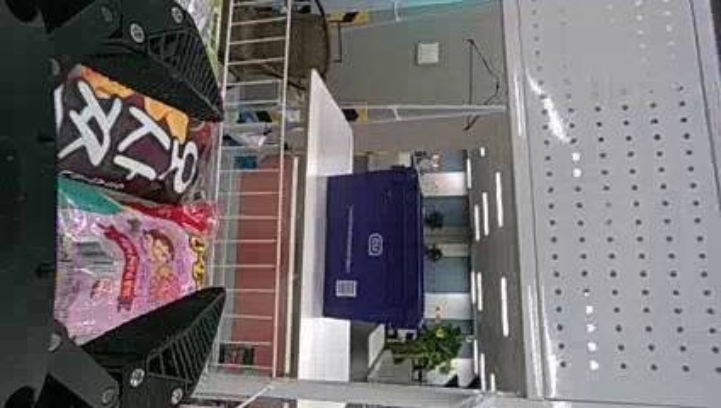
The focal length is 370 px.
Prompt: Out of pixel (x=529, y=379) and pixel (x=335, y=73), which is closer in?
Response: pixel (x=529, y=379)

Prompt: Compute the depth of pixel (x=538, y=72) in camera coordinates. Use centimeters. Roughly is fine. Just the number.
Response: 38

Prompt: Is it pixel (x=657, y=145) or pixel (x=153, y=215) that's farther from the camera?
Response: pixel (x=657, y=145)

Prompt: Work out how far pixel (x=308, y=327) is from the camera's viewpoint. Use centimeters. Roughly is fine. Just the number.
Response: 113

Prompt: If you measured straight from pixel (x=308, y=327) to pixel (x=158, y=240) with a ruler, what would you get? Use centimeters. Roughly is fine. Just the number.
Response: 92

Prompt: please estimate depth for pixel (x=158, y=240)
Use centimeters. Roughly is fine. Just the number.
Response: 28

Prompt: How distant is pixel (x=153, y=215) from pixel (x=529, y=379)? Use centimeters. Roughly is fine. Just the number.
Response: 36

